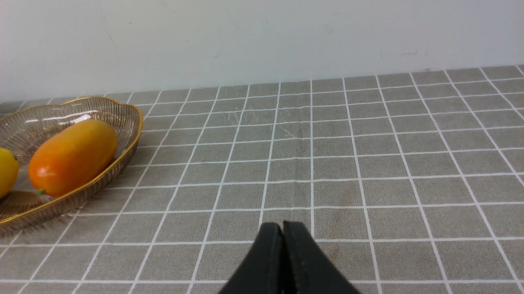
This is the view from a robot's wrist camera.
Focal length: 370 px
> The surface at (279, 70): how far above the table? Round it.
approx. 2 centimetres
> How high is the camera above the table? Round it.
approx. 25 centimetres
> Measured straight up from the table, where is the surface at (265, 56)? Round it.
approx. 4 centimetres
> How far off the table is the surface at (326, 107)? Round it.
approx. 0 centimetres
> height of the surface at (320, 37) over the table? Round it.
approx. 7 centimetres
